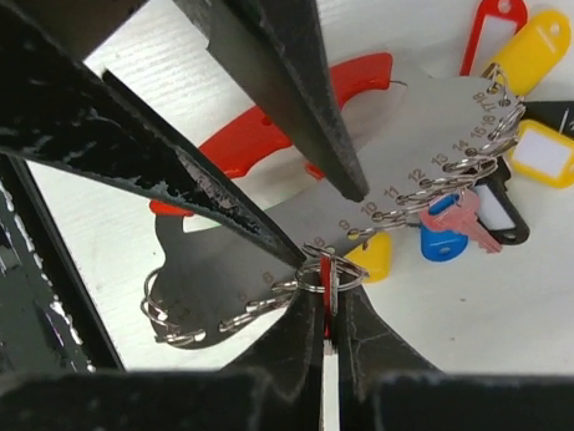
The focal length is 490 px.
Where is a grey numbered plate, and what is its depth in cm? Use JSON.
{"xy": [213, 272], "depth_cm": 14.9}
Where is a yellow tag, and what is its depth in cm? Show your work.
Location: (537, 47)
Edges: (507, 78), (567, 18)
Size in pixels = sqrt((567 - 507)**2 + (78 - 18)**2) = 85 px
Real size ~ 3.4 cm
Depth = focal length * real size / size in pixels = 490 * 3.4 / 85 = 19.6 cm
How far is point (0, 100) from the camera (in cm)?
6.2
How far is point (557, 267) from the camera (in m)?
0.228
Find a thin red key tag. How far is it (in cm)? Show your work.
Location: (502, 6)
Edges: (475, 20), (501, 47)
Size in pixels = sqrt((501 - 475)**2 + (47 - 20)**2) = 37 px
Real size ~ 1.6 cm
Depth = focal length * real size / size in pixels = 490 * 1.6 / 37 = 21.2 cm
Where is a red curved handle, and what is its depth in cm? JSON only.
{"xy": [249, 137], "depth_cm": 19.5}
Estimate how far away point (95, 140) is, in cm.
7.7
